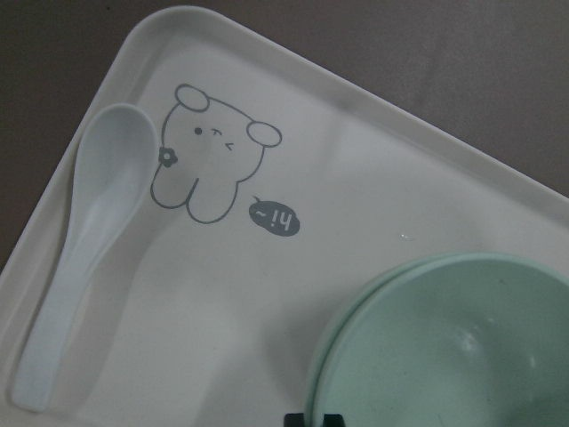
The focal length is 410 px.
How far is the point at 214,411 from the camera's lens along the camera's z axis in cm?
20.5

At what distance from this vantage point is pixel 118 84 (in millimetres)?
199

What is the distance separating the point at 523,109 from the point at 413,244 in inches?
4.16

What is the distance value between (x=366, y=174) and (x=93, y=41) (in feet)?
0.51

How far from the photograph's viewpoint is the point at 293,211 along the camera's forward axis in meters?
0.22

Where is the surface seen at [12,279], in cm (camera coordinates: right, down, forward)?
(-12.5, 2.9, 18.9)

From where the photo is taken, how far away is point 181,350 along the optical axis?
204 mm

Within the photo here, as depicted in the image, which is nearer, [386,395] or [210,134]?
[386,395]

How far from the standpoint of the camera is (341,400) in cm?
18.0

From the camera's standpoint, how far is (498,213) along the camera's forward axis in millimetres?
234

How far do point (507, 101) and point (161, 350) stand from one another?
0.771ft

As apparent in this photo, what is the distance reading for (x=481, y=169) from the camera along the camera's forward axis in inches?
9.07

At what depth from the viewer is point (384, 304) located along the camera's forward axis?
18.2cm

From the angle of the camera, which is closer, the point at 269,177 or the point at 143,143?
the point at 143,143

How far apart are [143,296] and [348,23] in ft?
0.59

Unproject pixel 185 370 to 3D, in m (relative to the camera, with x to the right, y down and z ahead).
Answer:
(-0.049, 0.076, 0.204)

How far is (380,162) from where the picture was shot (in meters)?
0.23

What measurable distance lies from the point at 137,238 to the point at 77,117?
6.6cm

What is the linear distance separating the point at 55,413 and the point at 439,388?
18.1cm

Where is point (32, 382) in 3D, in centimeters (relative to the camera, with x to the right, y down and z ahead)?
(-11.4, 7.5, 18.5)

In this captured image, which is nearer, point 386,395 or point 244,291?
point 386,395
